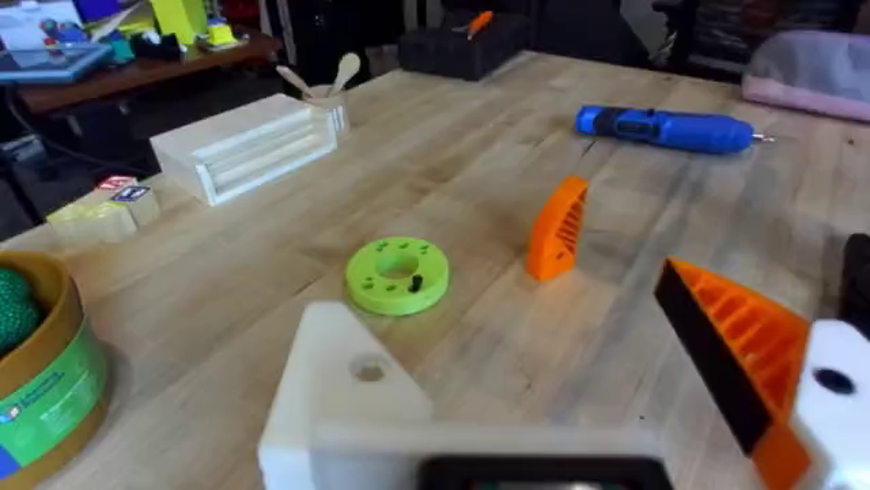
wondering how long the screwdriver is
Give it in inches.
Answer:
9.5 inches.
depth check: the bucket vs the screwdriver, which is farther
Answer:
The screwdriver.
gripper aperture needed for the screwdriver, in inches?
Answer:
1.7 inches.
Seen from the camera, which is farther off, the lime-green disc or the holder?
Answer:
The holder.
